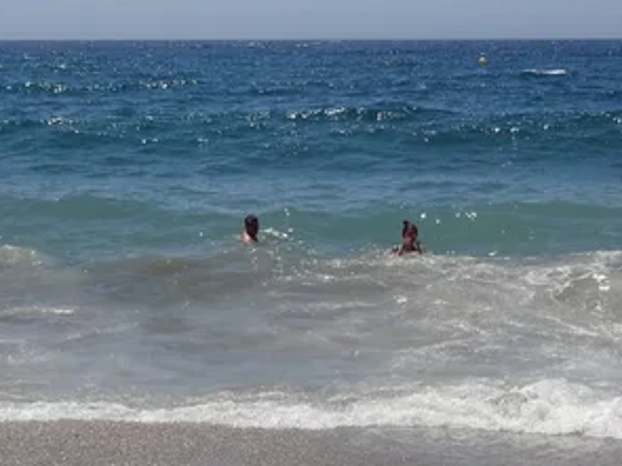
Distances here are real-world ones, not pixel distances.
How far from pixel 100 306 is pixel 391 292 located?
117 inches

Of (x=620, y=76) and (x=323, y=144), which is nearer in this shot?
(x=323, y=144)

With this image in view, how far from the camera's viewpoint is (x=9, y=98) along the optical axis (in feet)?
128

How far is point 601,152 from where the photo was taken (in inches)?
888

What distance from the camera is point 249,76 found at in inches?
2170

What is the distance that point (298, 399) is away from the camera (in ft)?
26.0

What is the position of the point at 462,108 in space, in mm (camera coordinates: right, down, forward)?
(4533, -3716, 32312)

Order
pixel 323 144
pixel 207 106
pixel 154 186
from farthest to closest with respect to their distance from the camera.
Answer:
1. pixel 207 106
2. pixel 323 144
3. pixel 154 186

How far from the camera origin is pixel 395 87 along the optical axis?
43953mm

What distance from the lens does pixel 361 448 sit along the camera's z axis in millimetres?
6860

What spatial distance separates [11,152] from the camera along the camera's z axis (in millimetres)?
24032

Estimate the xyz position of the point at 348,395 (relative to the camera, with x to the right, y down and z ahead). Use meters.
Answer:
(0.28, 1.19, 7.98)

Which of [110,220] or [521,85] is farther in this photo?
[521,85]

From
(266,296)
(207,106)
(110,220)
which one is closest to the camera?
(266,296)

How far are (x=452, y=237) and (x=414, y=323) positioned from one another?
491cm

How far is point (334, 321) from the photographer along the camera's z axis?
33.7 feet

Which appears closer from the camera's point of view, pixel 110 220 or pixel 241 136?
pixel 110 220

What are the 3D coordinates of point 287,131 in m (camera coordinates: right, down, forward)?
(-0.56, -2.48, 26.65)

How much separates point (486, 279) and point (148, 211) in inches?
256

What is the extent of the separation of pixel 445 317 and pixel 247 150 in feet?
45.5

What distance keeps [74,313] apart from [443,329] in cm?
360

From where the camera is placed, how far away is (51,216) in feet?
53.6

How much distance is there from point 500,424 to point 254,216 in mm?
8084
